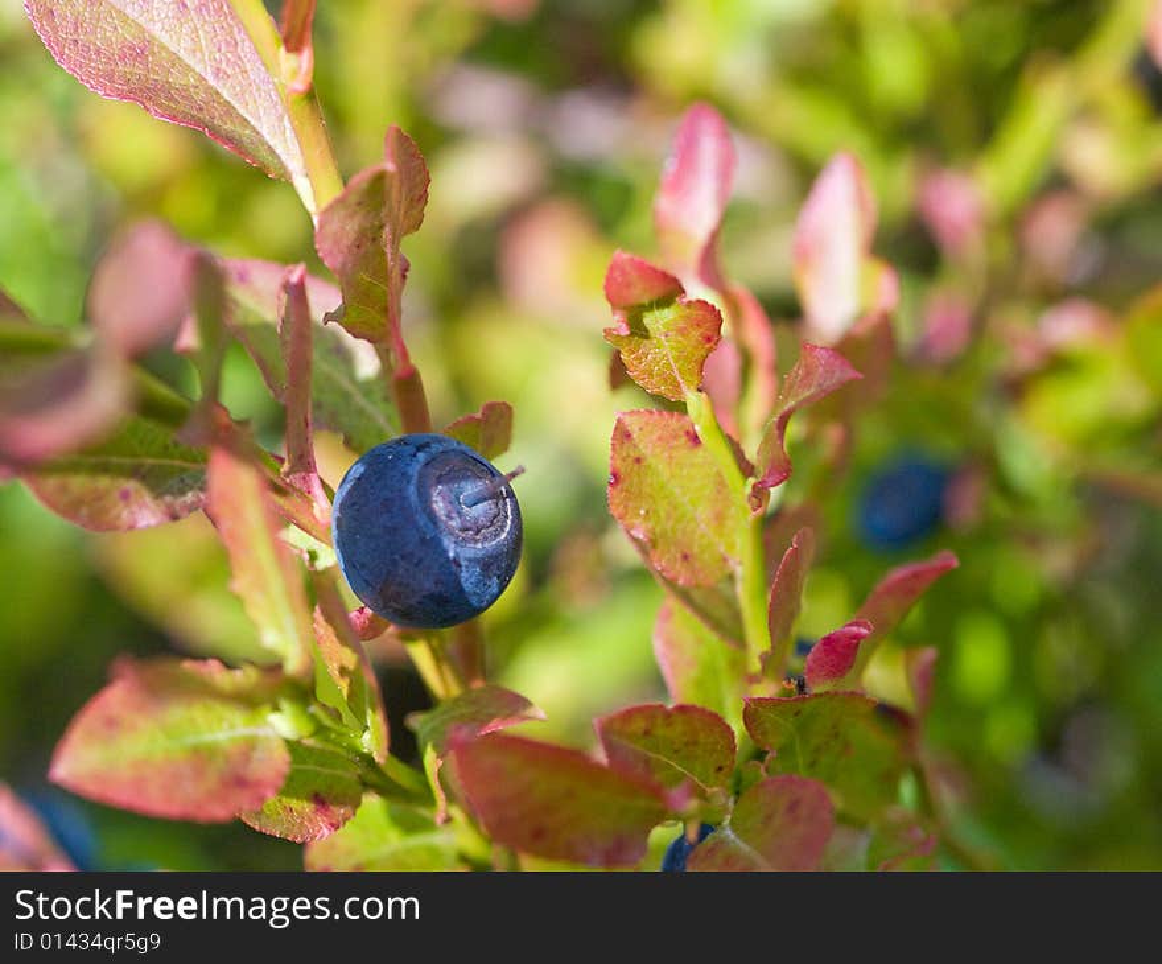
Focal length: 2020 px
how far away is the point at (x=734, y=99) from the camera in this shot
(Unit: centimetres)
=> The range from the camera to the point at (x=734, y=99) is 19.7 centimetres.
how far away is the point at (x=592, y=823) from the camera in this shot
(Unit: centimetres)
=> The range from the camera to the point at (x=592, y=823) is 8.3 centimetres.
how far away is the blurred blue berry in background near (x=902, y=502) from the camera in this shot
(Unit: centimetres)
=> The range from the camera to the blurred blue berry in background near (x=902, y=502) is 16.7 centimetres.
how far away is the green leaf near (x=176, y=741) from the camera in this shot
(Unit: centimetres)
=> The range from the camera to the green leaf near (x=176, y=741) is 7.8 centimetres.
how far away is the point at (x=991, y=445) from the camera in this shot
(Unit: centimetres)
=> The range from the camera to the point at (x=991, y=445) is 15.8 centimetres.
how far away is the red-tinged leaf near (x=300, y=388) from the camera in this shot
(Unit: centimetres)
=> The range from the camera to the red-tinged leaf near (x=300, y=388) is 8.2 centimetres.
